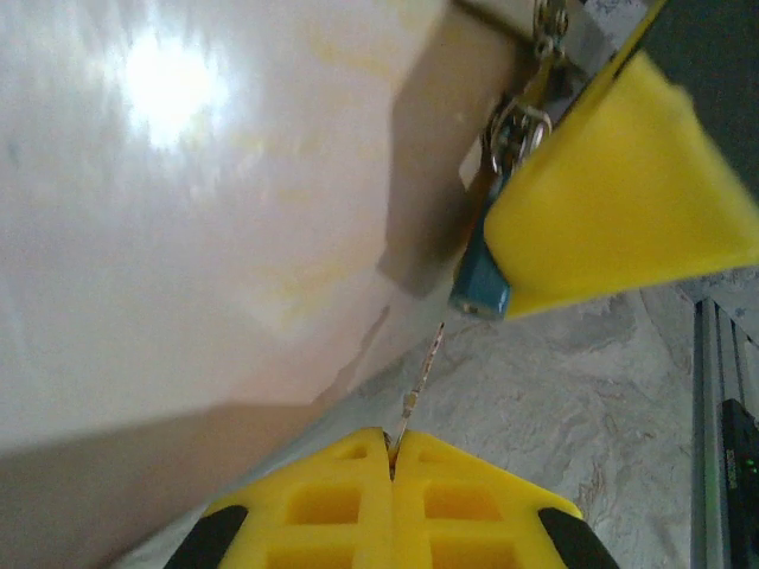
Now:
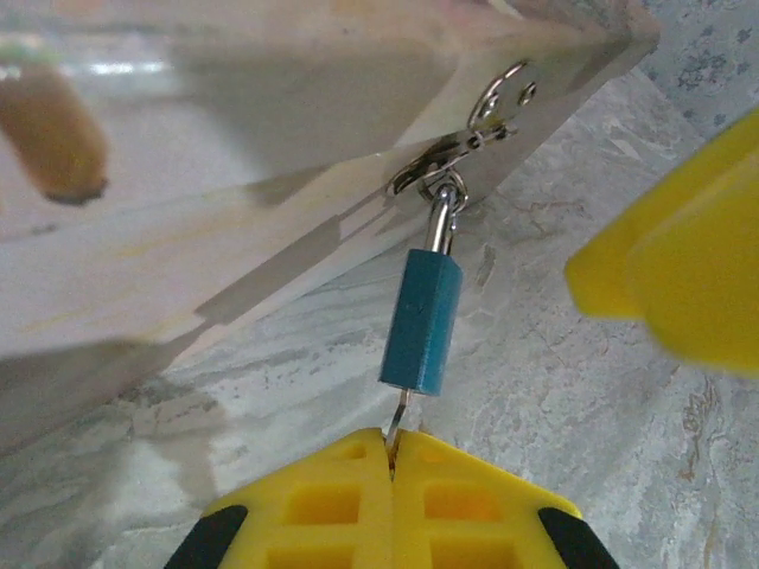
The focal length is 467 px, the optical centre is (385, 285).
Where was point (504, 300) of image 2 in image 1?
hidden
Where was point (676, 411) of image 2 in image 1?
hidden
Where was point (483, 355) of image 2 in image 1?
hidden
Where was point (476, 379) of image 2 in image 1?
hidden
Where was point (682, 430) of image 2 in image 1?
hidden
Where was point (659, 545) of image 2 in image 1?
out of view
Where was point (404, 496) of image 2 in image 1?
on the gripper
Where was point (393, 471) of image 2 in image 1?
on the gripper
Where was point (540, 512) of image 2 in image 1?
on the gripper
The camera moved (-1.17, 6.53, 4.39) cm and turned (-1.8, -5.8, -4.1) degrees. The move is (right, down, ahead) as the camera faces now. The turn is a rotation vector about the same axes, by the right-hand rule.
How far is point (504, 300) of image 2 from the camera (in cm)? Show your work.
Match in image 1: hidden, so can't triangulate
Depth ≈ 17.9 cm
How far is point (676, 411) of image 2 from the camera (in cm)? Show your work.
Match in image 1: hidden, so can't triangulate
Depth ≈ 20.2 cm
